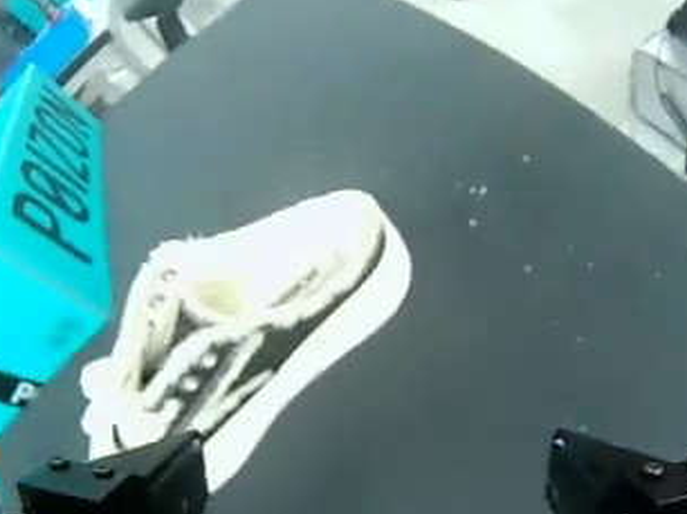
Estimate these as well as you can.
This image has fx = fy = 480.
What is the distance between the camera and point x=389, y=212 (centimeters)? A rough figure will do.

About 32 centimeters

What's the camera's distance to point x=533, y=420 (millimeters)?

About 217 millimeters

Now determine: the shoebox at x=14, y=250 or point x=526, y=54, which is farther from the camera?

Point x=526, y=54

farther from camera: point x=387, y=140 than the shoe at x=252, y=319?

Yes

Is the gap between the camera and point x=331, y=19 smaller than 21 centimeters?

No

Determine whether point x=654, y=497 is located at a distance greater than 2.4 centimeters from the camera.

Yes

